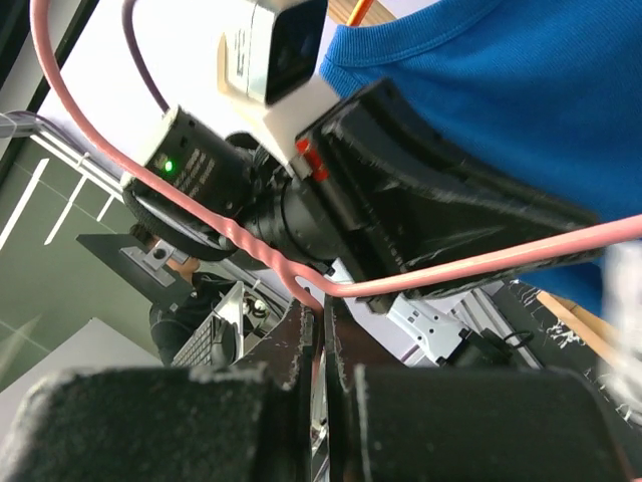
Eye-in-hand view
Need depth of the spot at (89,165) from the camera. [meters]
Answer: 0.766 meters
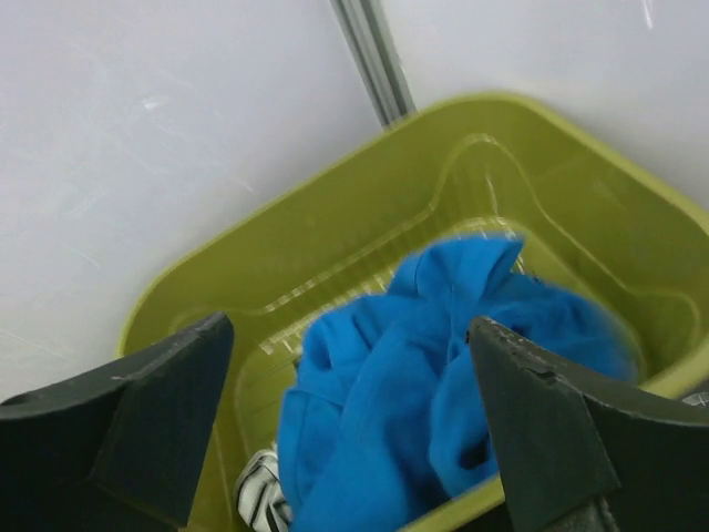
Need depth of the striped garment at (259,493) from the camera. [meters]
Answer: 0.315 meters
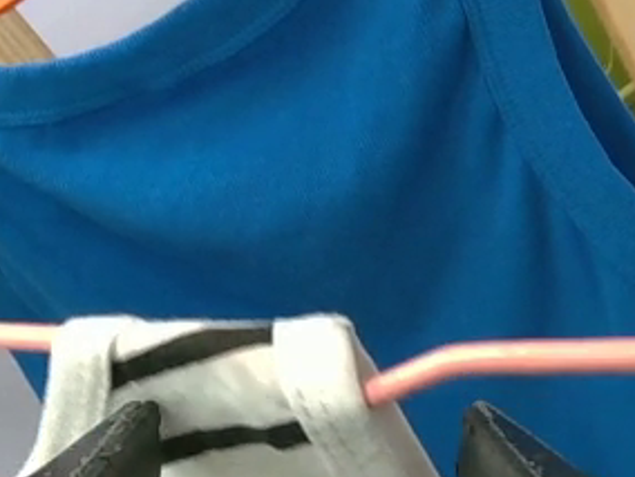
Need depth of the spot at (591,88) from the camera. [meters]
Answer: 0.303 meters
